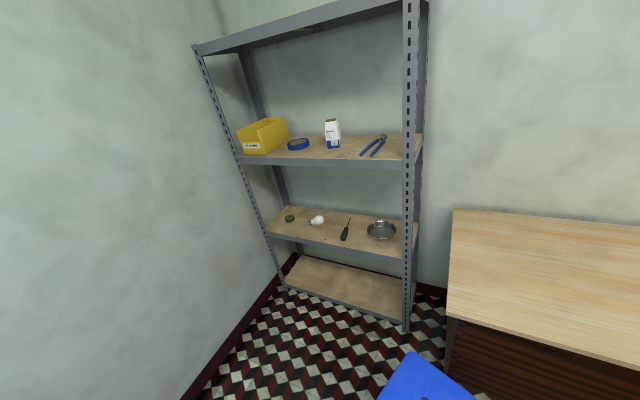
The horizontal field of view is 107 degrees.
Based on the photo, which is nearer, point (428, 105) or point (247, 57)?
point (428, 105)

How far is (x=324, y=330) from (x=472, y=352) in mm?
886

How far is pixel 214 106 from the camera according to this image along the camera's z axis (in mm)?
1131

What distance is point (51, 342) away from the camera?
0.792 m

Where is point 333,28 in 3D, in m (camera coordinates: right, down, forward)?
(0.057, -0.728, 1.012)

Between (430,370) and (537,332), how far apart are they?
1.225 feet

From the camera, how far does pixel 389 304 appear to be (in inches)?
57.85

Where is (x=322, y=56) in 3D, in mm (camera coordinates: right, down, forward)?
(11, -657, 1092)

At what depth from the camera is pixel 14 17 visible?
663 millimetres

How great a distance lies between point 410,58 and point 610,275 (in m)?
0.925

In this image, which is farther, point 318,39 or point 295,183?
point 295,183

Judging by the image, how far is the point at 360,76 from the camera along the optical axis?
1.065m

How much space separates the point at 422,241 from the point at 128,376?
1.541 metres

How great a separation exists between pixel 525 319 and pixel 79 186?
147.4 cm

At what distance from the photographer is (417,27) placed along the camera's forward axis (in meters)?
0.650

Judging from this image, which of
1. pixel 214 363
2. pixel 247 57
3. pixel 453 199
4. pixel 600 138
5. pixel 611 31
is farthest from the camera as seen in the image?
pixel 214 363

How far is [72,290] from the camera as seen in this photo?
0.825m

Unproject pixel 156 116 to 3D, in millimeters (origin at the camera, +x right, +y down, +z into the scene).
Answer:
(-687, -351, 1002)

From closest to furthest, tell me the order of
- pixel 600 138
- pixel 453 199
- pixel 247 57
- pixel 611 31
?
pixel 611 31 < pixel 600 138 < pixel 453 199 < pixel 247 57

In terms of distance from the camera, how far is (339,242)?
4.223 feet

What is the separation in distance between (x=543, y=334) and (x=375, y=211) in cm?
87.5

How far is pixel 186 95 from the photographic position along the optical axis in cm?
110.4

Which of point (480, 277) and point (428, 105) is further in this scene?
point (428, 105)
